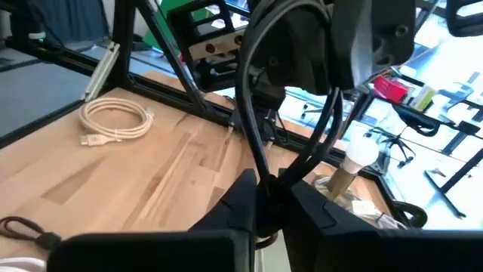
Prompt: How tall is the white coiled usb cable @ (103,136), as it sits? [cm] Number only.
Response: 2

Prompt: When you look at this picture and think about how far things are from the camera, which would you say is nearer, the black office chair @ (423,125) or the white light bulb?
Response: white light bulb

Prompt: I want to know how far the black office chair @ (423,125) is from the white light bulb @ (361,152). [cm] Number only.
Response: 306

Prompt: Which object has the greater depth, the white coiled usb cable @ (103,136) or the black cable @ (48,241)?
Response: white coiled usb cable

